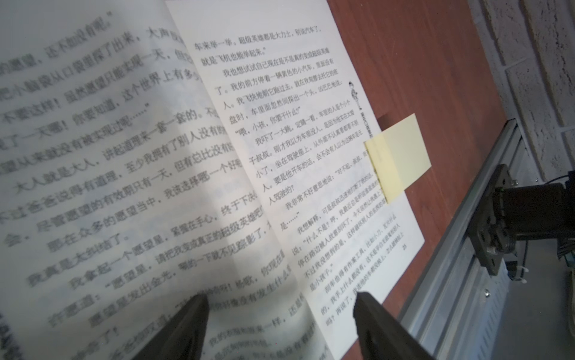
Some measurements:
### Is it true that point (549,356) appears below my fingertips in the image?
yes

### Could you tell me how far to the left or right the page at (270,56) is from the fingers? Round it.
1 cm left

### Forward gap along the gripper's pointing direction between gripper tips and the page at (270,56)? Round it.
9 cm

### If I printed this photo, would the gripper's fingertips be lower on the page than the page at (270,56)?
yes

